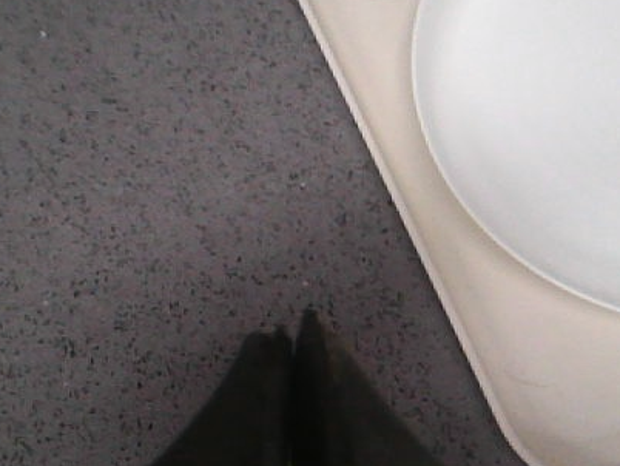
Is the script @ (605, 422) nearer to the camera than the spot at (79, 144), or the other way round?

The script @ (605, 422)

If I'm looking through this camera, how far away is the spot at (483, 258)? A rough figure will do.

27 cm

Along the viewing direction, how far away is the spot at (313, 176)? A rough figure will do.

29 cm

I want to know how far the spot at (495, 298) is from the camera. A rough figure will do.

27 cm

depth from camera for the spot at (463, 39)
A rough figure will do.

29 cm

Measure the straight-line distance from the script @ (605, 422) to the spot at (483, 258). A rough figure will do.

7 cm

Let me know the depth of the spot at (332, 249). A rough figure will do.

28 cm

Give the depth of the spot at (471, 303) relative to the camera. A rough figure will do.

27 cm

